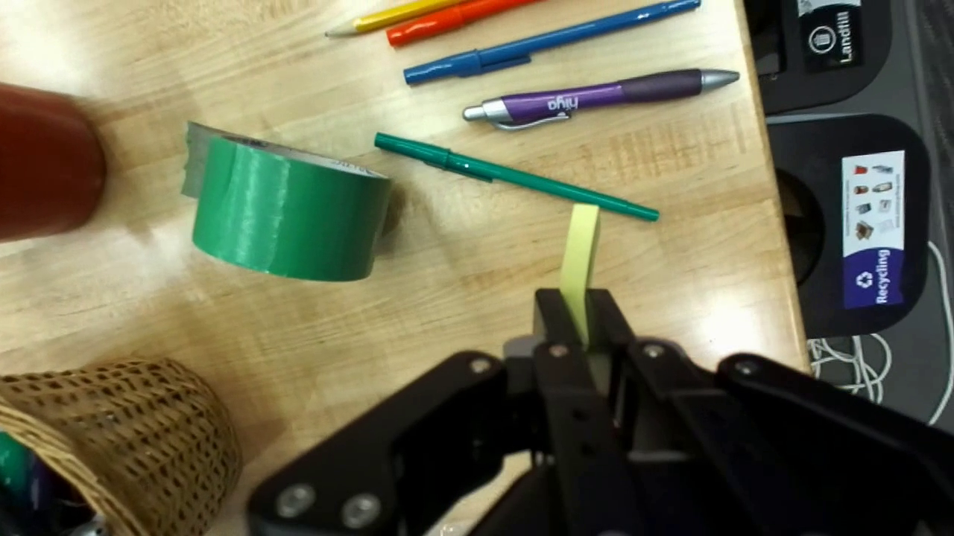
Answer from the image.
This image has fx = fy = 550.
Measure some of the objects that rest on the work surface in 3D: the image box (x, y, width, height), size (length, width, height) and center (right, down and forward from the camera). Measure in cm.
- green tape roll: [193, 136, 199, 145], [7.2, 5.0, 8.6], [-7.7, -3.0, 25.9] cm

